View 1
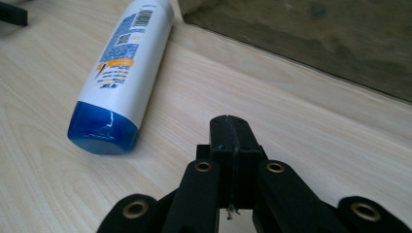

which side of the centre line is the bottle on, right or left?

left

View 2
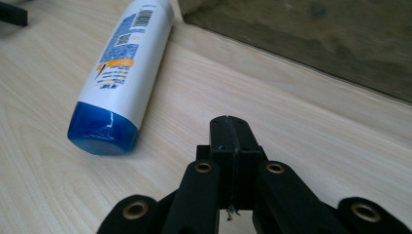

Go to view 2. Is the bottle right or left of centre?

left

